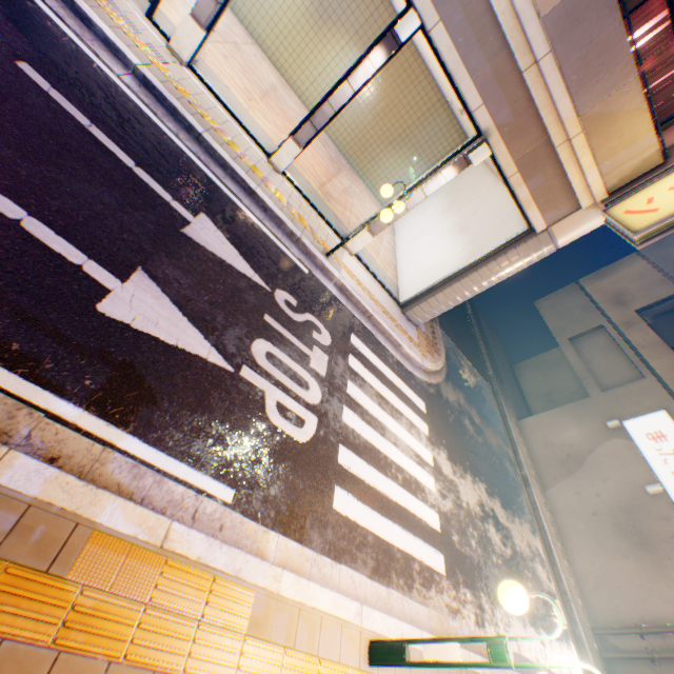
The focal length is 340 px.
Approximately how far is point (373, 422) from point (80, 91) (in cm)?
731

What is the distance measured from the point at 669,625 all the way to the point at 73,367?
15.7m

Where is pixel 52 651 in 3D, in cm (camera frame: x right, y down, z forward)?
(-185, 204, 219)

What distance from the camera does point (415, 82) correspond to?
42.7ft

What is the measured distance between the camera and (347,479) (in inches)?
215

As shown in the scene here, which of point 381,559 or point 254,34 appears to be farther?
point 254,34

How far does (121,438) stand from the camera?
3.26 meters

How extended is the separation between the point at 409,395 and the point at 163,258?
655 centimetres

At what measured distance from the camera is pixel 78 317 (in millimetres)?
3480

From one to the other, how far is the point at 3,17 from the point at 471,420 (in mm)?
13896

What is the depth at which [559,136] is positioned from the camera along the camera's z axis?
24.2 feet

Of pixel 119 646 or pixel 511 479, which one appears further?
pixel 511 479

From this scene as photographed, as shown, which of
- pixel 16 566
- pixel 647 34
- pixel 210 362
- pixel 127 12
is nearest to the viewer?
pixel 16 566

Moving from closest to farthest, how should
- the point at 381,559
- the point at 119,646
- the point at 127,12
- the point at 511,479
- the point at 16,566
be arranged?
1. the point at 16,566
2. the point at 119,646
3. the point at 381,559
4. the point at 127,12
5. the point at 511,479

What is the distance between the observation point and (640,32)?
28.8 feet

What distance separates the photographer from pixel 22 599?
219 centimetres

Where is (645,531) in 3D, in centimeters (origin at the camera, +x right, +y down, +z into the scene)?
(1039, 655, 1137)

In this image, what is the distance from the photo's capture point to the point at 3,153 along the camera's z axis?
3.69 meters

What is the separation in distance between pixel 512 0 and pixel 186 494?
939 centimetres

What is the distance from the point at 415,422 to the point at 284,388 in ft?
14.2

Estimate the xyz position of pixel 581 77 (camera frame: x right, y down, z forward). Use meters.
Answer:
(4.83, -5.12, 6.65)

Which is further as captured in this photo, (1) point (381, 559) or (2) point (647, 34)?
(2) point (647, 34)

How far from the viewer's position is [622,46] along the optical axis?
6.32m
